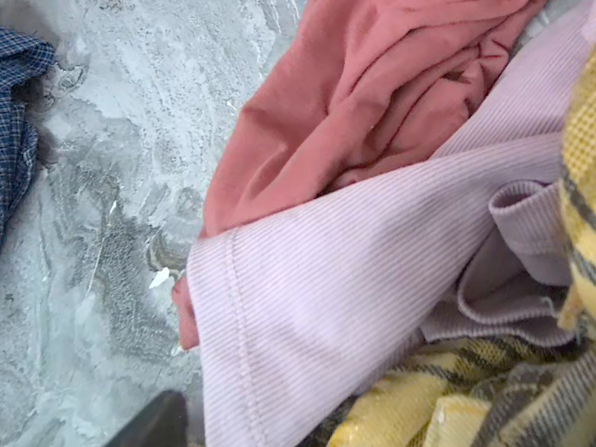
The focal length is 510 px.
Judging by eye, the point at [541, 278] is 154 mm from the camera.
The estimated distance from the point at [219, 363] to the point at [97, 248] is 172 mm.
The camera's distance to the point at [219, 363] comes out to 173 mm.
